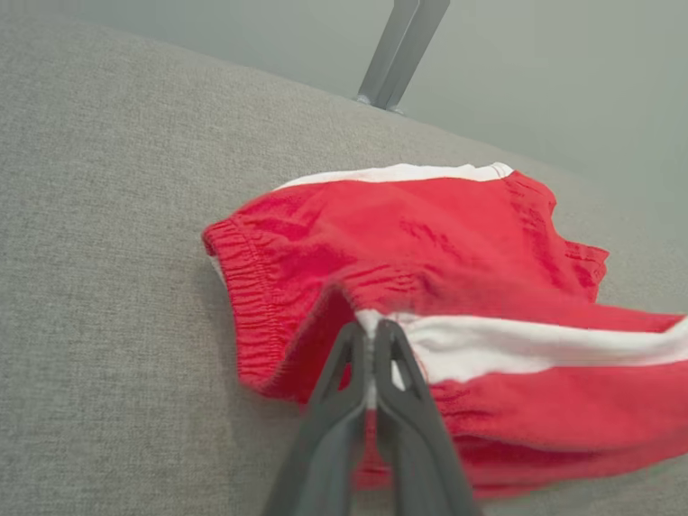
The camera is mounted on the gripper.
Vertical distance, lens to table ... 7.3 inches
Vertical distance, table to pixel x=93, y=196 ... 0.0 inches
